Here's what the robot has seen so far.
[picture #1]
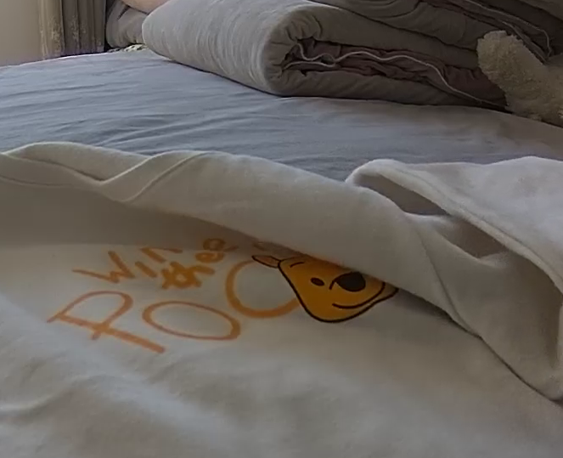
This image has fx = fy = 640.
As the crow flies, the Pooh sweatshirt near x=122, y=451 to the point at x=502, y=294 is 15 cm.
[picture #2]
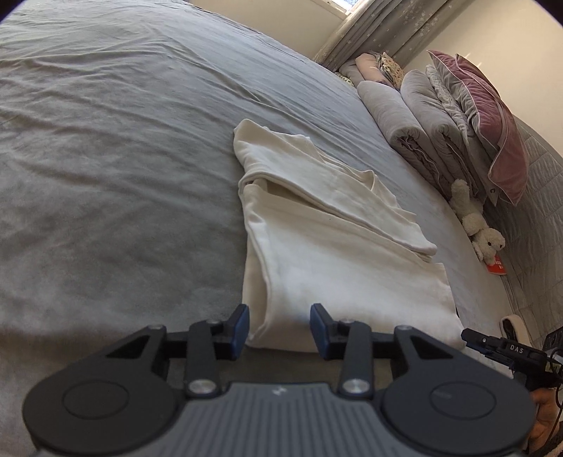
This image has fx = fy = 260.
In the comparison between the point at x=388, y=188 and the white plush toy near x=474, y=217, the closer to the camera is the point at x=388, y=188.
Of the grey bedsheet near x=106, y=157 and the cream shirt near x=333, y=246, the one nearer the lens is the grey bedsheet.
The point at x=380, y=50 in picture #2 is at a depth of 180 cm.
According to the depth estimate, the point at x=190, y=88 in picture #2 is 32 cm from the camera.
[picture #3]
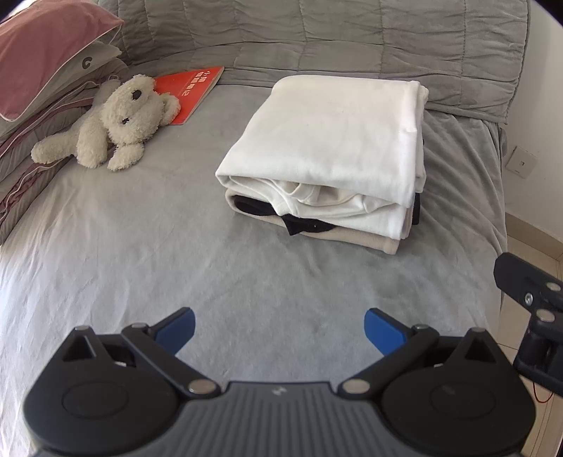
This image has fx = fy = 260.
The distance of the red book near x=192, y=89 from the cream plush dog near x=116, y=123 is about 17 cm.
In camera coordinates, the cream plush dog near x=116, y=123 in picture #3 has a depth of 36 cm.
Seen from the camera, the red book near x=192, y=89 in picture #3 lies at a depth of 44 cm.
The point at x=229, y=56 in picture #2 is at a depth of 51 cm.
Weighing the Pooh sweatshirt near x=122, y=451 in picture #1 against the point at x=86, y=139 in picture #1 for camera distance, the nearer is the Pooh sweatshirt near x=122, y=451 in picture #1.
